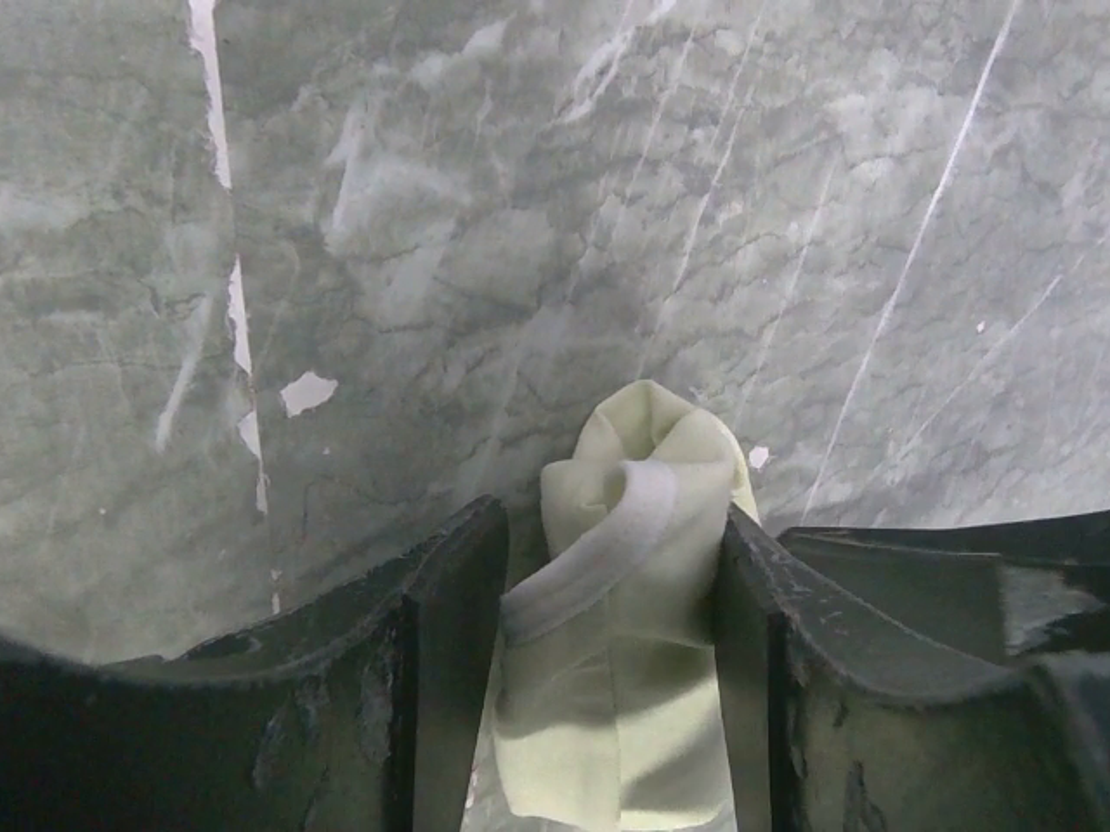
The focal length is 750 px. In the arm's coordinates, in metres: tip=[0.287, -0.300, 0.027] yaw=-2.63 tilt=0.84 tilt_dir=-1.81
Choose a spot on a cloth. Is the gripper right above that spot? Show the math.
Cloth: at (606, 728)
Going straight down, the gripper lands at: (602, 508)
Gap right in the image ~ -0.011 m
Gap up in the image ~ -0.038 m
Image right, in the arm's axes = (cos(yaw), sin(yaw)) = (cos(-2.63), sin(-2.63)) = (-0.872, -0.490)
Image up, in the arm's axes = (-sin(yaw), cos(yaw)) = (0.490, -0.872)
Move = gap right * image right + gap up * image up = -0.011 * (-0.872, -0.490) + (-0.038) * (0.490, -0.872) = (-0.009, 0.039) m
New position = tip + move = (0.287, -0.300) + (-0.009, 0.039) = (0.278, -0.261) m
Distance to move = sqrt((-0.009)**2 + 0.039**2) = 0.040 m
Lined up (within 0.02 m)? 0.040 >= 0.02, so no
